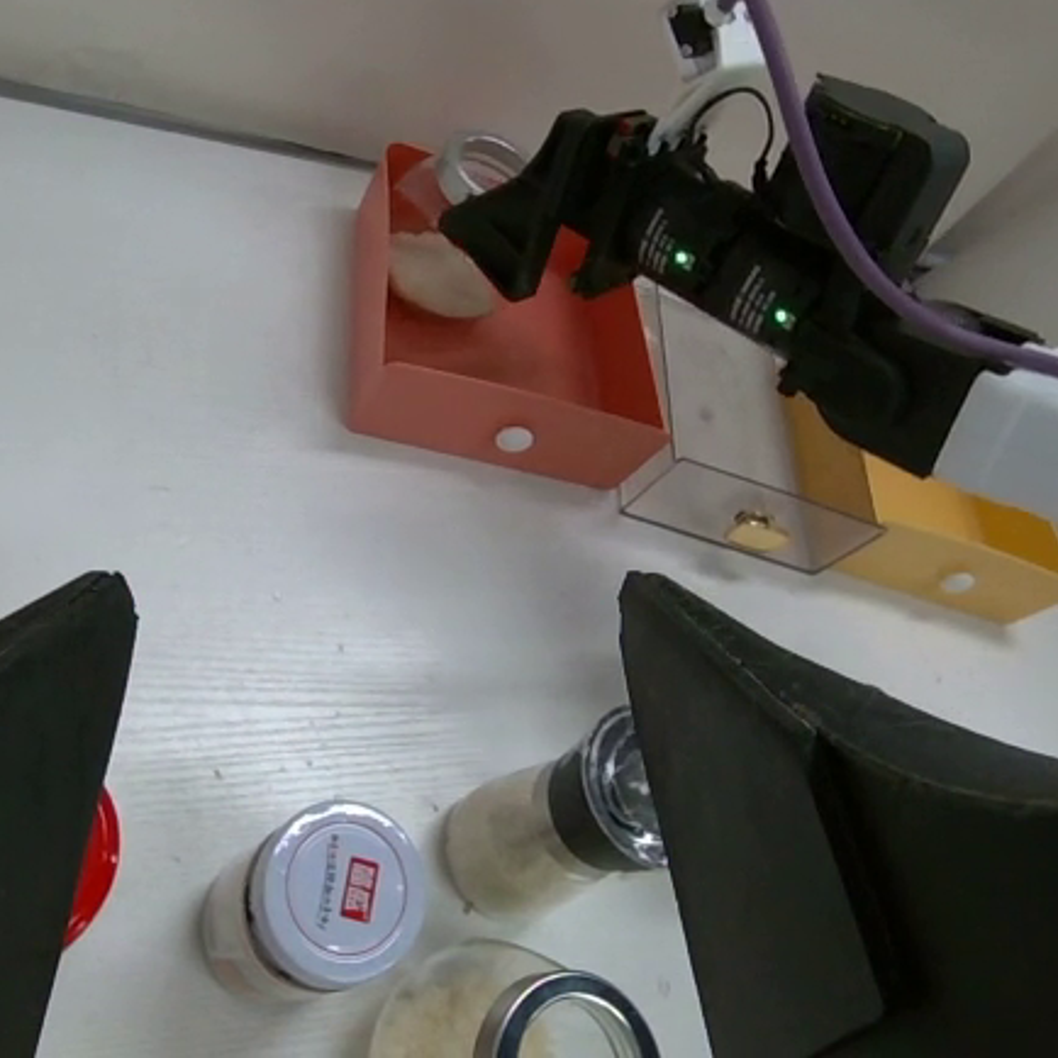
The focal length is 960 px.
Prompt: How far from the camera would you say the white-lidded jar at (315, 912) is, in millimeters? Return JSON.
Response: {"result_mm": 320}

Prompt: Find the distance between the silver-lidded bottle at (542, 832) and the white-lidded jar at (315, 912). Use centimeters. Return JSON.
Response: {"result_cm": 10.2}

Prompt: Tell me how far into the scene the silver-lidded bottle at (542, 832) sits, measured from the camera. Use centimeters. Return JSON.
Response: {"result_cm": 37.8}

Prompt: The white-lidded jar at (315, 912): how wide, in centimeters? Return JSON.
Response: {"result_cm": 5.7}

